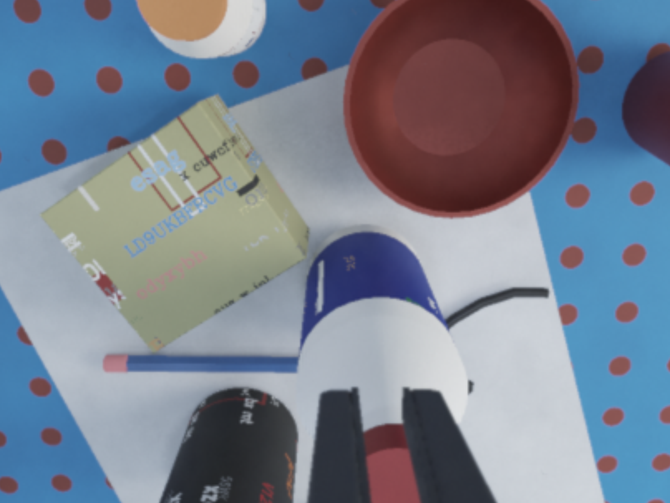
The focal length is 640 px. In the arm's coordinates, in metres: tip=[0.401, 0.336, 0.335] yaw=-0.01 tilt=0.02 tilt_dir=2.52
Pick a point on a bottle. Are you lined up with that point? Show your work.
Bottle: at (377, 352)
Going straight down, the gripper lands at: (346, 161)
Error right in the image ~ 0.007 m
Error up in the image ~ -0.041 m
Image right, in the arm's axes = (cos(yaw), sin(yaw)) = (cos(-0.01), sin(-0.01)) = (1.000, -0.010)
Image up, in the arm's axes = (-sin(yaw), cos(yaw)) = (0.010, 1.000)
Move = error right * image right + error up * image up = 0.007 * (1.000, -0.010) + (-0.041) * (0.010, 1.000) = (0.007, -0.041) m
Target = tip + move = (0.401, 0.336) + (0.007, -0.041) = (0.408, 0.295) m
Distance to move = sqrt(0.007**2 + (-0.041)**2) = 0.042 m
Lined up (within 0.02 m)? 0.042 >= 0.02, so no
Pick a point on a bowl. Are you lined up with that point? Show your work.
Bowl: at (461, 95)
Going straight down, the gripper lands at: (346, 161)
Error right in the image ~ 0.057 m
Error up in the image ~ 0.033 m
Image right, in the arm's axes = (cos(yaw), sin(yaw)) = (cos(-0.01), sin(-0.01)) = (1.000, -0.010)
Image up, in the arm's axes = (-sin(yaw), cos(yaw)) = (0.010, 1.000)
Move = error right * image right + error up * image up = 0.057 * (1.000, -0.010) + 0.033 * (0.010, 1.000) = (0.057, 0.032) m
Target = tip + move = (0.401, 0.336) + (0.057, 0.032) = (0.458, 0.368) m
Distance to move = sqrt(0.057**2 + 0.032**2) = 0.065 m
Lined up (within 0.02 m)? 0.065 >= 0.02, so no
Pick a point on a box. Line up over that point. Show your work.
Box: at (181, 224)
Going straight down, the gripper lands at: (346, 161)
Error right in the image ~ -0.076 m
Error up in the image ~ -0.021 m
Image right, in the arm's axes = (cos(yaw), sin(yaw)) = (cos(-0.01), sin(-0.01)) = (1.000, -0.010)
Image up, in the arm's axes = (-sin(yaw), cos(yaw)) = (0.010, 1.000)
Move = error right * image right + error up * image up = -0.076 * (1.000, -0.010) + (-0.021) * (0.010, 1.000) = (-0.076, -0.020) m
Target = tip + move = (0.401, 0.336) + (-0.076, -0.020) = (0.325, 0.316) m
Distance to move = sqrt((-0.076)**2 + (-0.020)**2) = 0.079 m
Lined up already (within 0.02 m)? 0.079 >= 0.02, so no
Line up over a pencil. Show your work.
Pencil: at (198, 364)
Going straight down, the gripper lands at: (346, 161)
Error right in the image ~ -0.083 m
Error up in the image ~ -0.113 m
Image right, in the arm's axes = (cos(yaw), sin(yaw)) = (cos(-0.01), sin(-0.01)) = (1.000, -0.010)
Image up, in the arm's axes = (-sin(yaw), cos(yaw)) = (0.010, 1.000)
Move = error right * image right + error up * image up = -0.083 * (1.000, -0.010) + (-0.113) * (0.010, 1.000) = (-0.084, -0.112) m
Target = tip + move = (0.401, 0.336) + (-0.084, -0.112) = (0.317, 0.224) m
Distance to move = sqrt((-0.084)**2 + (-0.112)**2) = 0.140 m
Lined up already (within 0.02 m)? 0.140 >= 0.02, so no
